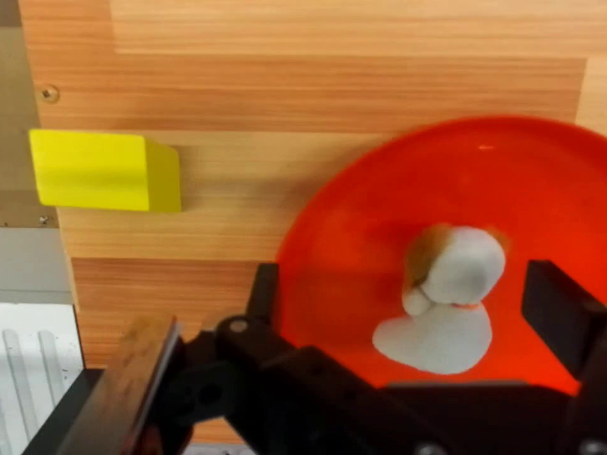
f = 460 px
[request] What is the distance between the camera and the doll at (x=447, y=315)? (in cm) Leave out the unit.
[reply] 19
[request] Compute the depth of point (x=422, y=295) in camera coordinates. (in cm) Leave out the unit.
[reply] 19
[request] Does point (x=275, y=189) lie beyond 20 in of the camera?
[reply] no
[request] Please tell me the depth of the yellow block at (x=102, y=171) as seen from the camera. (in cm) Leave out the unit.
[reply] 19
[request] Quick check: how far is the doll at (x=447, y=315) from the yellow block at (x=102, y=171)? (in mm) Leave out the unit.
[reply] 151
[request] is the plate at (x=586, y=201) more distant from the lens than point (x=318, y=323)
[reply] no
